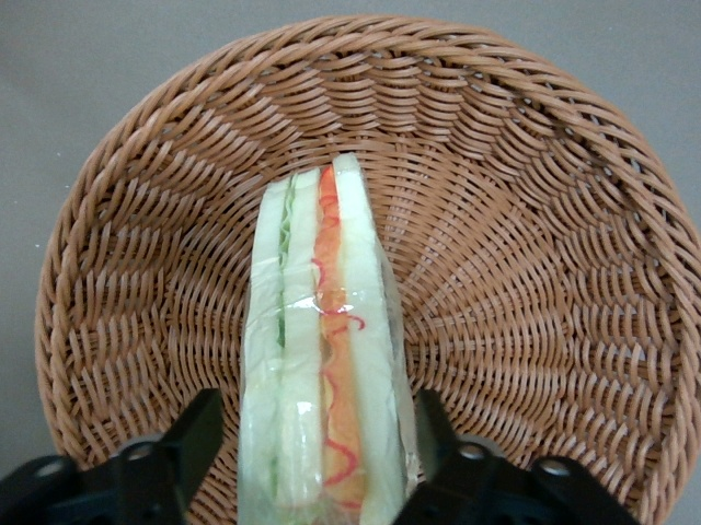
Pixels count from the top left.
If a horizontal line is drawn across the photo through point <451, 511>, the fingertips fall above it.
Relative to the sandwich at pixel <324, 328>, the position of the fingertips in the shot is lower.
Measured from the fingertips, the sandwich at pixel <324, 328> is 4.1 centimetres away.
